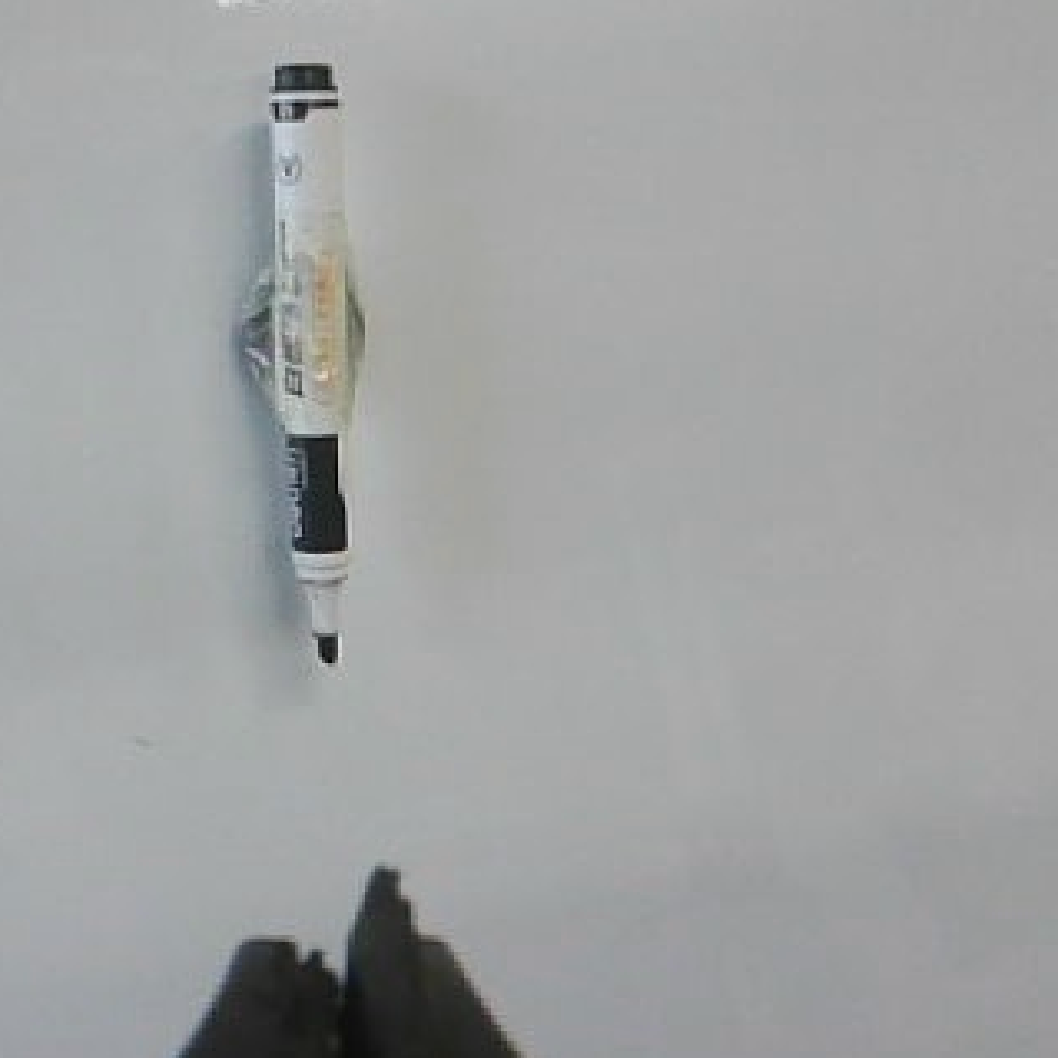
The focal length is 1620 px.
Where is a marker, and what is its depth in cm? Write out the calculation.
Position in the image: (316, 369)
Endpoints: (309, 64), (316, 644)
Size in pixels = √((316 − 309)² + (644 − 64)²) = 580 px
True size ≈ 13.1 cm
Distance = focal length × true size / size in pixels = 1620 × 13.1 / 580 = 36.6 cm
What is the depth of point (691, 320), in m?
0.400
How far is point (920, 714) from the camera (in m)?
0.445
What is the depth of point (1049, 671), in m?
0.445
